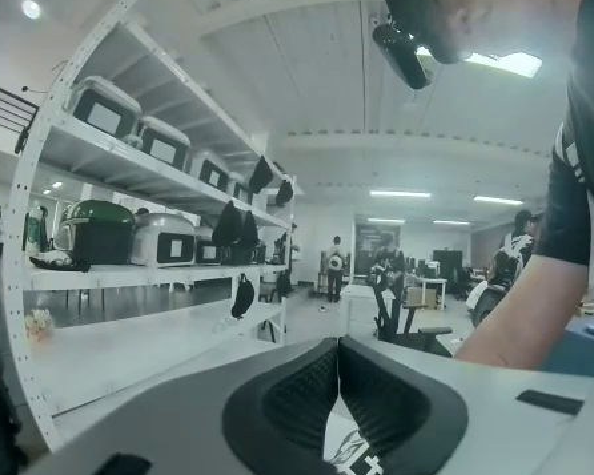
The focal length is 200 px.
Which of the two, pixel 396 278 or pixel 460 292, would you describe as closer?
pixel 396 278

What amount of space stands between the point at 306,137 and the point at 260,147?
0.751 m

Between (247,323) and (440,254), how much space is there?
184.78 inches

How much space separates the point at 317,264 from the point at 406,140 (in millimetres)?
3409

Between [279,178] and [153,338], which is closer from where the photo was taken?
[153,338]

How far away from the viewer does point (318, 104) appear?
2047mm

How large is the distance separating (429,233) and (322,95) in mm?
3941

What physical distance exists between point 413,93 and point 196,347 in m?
2.701

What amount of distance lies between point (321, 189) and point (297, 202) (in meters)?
0.795

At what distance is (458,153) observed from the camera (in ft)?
6.785

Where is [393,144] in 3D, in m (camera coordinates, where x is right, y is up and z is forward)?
(1.243, 1.262, 2.343)

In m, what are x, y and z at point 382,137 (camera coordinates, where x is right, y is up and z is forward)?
(1.108, 1.358, 2.380)

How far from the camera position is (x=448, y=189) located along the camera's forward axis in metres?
3.545

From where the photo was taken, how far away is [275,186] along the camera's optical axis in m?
1.957

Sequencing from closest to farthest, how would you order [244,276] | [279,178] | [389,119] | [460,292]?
[244,276] < [279,178] < [389,119] < [460,292]

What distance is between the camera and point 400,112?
1.898 m

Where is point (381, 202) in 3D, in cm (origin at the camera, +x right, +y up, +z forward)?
(194.1, 82.4, 436.2)

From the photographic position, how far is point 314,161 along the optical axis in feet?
11.138

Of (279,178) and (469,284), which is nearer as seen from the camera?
(279,178)

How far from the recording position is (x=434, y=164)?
274.4 cm

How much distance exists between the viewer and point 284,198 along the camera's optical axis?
5.753 ft

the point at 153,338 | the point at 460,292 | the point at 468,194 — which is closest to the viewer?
the point at 153,338

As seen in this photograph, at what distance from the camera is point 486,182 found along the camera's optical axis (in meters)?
2.828
